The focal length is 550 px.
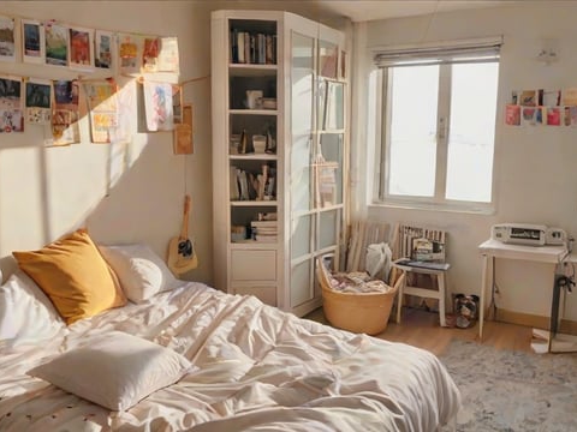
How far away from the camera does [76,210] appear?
10.1 ft

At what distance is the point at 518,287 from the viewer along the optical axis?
4.00 meters

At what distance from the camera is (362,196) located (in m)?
4.61

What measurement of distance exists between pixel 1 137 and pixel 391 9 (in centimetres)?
278

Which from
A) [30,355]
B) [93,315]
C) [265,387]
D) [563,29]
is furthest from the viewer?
[563,29]

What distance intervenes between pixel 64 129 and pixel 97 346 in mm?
1383

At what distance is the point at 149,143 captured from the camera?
136 inches

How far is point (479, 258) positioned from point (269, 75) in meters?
2.08

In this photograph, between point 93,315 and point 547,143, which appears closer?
point 93,315

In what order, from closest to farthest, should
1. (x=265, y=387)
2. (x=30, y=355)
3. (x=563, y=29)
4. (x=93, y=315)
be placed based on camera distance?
(x=265, y=387), (x=30, y=355), (x=93, y=315), (x=563, y=29)

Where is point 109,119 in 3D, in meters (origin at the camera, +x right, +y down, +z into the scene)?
(-1.01, -0.55, 3.19)

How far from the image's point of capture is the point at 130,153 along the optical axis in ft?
11.0

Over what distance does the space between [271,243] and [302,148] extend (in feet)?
2.35

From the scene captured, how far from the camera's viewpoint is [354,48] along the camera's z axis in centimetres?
446

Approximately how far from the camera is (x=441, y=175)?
433 cm

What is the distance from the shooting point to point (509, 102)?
3924mm

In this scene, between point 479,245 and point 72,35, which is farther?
point 479,245

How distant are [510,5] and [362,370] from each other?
3031mm

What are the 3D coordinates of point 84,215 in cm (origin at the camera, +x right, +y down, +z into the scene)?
(-112, 0, 311)

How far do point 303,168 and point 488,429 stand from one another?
213 centimetres

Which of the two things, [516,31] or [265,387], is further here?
[516,31]

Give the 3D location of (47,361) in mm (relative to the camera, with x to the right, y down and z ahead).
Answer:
(-914, 556, 2156)

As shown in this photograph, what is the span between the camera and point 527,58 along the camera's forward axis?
382 cm
